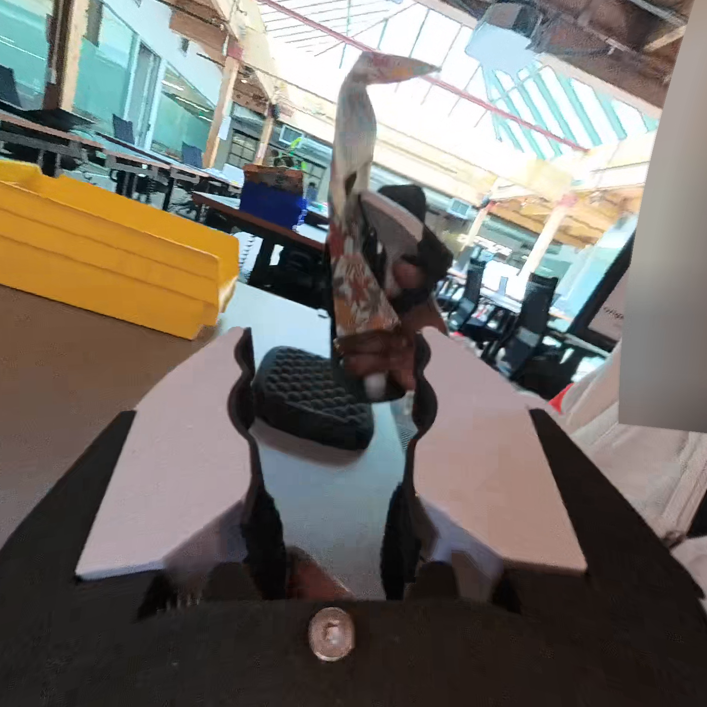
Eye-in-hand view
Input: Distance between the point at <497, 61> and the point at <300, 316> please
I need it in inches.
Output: Looks like 156.8 inches.
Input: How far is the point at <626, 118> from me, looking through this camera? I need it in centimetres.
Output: It's 510.4 centimetres away.
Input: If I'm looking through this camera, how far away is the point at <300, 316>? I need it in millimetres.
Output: About 732 millimetres from the camera.
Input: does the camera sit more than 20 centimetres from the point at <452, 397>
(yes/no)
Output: no
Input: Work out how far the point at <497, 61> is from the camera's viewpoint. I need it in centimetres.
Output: It's about 356.3 centimetres away.
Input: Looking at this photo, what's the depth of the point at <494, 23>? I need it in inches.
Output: Around 123.0 inches.
